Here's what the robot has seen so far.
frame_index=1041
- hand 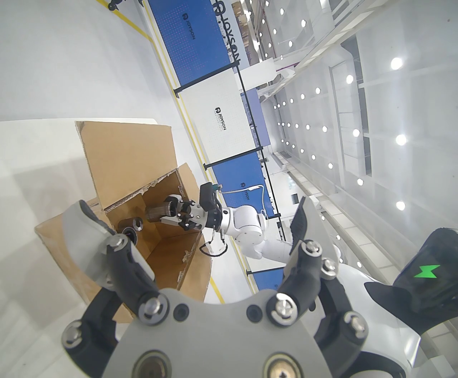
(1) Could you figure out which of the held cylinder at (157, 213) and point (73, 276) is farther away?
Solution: the held cylinder at (157, 213)
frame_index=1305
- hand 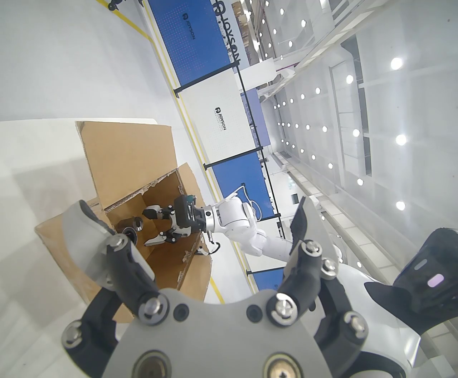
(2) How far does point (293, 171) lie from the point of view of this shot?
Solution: 743 centimetres
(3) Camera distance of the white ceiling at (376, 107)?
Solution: 405 centimetres
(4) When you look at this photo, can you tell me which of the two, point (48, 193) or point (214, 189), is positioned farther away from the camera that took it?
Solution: point (214, 189)
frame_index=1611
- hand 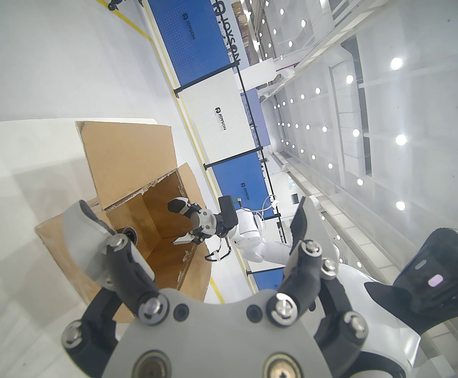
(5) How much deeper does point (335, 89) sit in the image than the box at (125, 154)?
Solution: 478 centimetres
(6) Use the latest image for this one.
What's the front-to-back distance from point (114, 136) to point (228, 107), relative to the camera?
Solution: 255 centimetres
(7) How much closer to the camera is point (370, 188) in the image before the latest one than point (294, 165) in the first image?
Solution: 268 centimetres
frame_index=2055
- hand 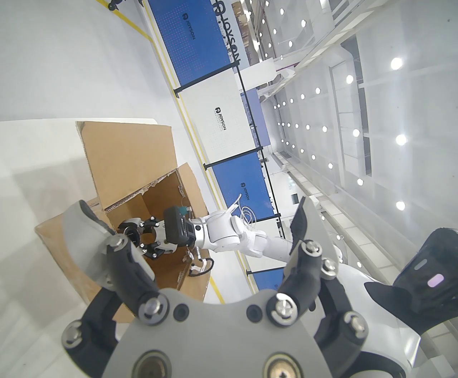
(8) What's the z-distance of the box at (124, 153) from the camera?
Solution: 28 centimetres
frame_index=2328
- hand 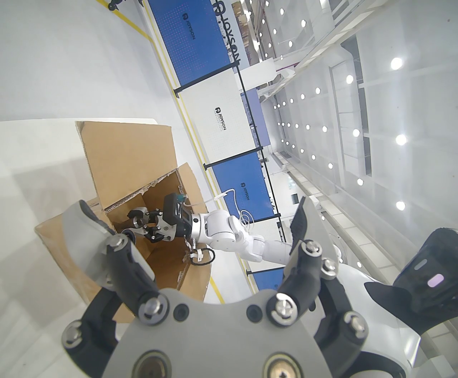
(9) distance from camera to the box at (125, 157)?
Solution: 29 centimetres
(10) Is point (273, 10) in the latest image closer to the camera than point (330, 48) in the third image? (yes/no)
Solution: no
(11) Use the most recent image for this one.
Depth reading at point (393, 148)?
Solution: 395 centimetres
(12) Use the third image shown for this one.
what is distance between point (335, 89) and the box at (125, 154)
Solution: 683 centimetres
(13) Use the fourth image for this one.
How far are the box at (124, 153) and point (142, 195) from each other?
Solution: 31 centimetres
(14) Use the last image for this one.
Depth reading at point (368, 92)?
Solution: 415 centimetres
